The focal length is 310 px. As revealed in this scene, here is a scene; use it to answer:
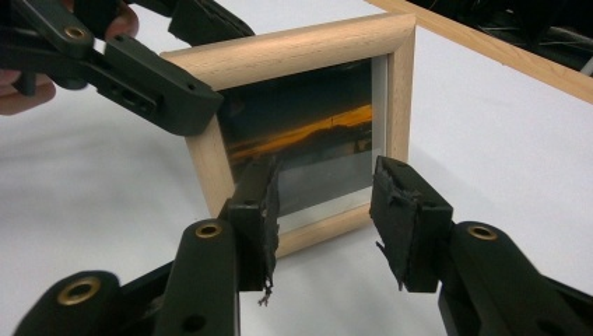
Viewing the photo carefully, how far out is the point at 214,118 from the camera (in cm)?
12.5

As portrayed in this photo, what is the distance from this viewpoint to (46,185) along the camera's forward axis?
0.23 m

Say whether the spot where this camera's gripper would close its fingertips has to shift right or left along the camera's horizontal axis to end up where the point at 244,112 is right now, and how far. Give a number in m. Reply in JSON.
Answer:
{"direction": "left", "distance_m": 0.032}

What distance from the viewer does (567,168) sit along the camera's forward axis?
241 millimetres

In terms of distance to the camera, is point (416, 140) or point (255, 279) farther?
point (416, 140)

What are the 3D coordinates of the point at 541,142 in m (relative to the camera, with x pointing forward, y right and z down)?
(0.260, 0.212, -0.022)

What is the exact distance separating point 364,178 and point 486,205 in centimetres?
11.0

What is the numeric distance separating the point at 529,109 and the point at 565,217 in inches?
4.76

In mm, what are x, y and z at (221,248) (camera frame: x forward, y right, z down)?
(63, -15, 17)

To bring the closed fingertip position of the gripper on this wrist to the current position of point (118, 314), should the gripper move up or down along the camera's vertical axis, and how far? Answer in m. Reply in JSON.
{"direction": "down", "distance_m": 0.020}

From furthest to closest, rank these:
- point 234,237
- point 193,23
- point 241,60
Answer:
point 193,23
point 241,60
point 234,237

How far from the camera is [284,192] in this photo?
16.4 cm

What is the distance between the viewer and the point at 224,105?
0.12 metres

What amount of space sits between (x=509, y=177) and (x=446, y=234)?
21.2cm

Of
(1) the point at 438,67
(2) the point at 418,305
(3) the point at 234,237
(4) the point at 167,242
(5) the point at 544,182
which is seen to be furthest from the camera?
(1) the point at 438,67

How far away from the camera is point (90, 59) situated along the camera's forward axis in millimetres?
99

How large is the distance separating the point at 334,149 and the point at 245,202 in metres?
0.10

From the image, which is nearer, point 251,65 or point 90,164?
point 251,65

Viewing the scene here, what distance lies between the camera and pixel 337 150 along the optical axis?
16.2cm

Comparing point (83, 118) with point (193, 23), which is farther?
point (83, 118)

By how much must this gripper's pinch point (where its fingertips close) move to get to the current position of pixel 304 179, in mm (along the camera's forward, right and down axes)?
(52, -4, 0)

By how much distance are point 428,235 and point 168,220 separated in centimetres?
18.2

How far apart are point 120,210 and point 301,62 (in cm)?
17.0

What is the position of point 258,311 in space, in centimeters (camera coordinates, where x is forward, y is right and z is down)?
(17.2, -2.2, 8.2)

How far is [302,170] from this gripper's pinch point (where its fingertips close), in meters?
0.05

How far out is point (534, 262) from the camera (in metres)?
0.19

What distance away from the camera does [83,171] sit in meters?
0.23
